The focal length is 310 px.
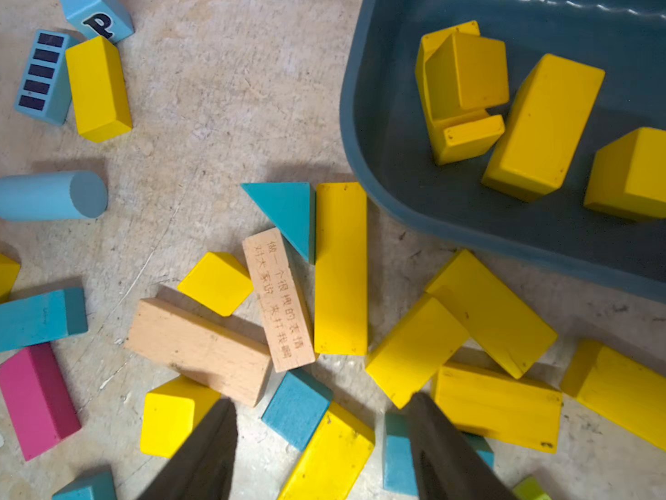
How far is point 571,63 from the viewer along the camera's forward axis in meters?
0.152

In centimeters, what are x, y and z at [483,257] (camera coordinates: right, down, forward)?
(8.6, 0.4, 18.0)

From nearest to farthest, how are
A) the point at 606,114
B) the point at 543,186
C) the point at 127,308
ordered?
the point at 543,186 → the point at 606,114 → the point at 127,308

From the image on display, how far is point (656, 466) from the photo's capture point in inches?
6.46

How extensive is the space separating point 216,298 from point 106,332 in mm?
88

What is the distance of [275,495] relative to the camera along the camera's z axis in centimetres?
18.0

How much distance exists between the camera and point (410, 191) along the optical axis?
0.182m

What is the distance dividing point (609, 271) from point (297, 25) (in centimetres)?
21.1

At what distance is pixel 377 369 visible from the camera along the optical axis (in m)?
0.157

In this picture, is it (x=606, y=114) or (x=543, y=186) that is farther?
(x=606, y=114)

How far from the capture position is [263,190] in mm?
165

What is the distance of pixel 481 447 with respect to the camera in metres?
0.153

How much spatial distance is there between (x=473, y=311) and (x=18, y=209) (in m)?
0.280

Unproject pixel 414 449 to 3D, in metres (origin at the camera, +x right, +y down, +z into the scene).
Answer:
(0.024, 0.055, 0.092)

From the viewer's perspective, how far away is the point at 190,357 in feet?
0.583

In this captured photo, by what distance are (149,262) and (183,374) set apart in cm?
7.4

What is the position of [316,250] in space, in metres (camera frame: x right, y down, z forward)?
(-0.009, 0.000, 0.175)

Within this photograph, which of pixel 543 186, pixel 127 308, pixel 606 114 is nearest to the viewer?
pixel 543 186

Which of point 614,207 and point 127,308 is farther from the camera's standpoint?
point 127,308

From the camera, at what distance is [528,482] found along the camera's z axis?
165mm

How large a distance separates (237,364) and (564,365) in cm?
18.0

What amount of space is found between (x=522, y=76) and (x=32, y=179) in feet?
0.996
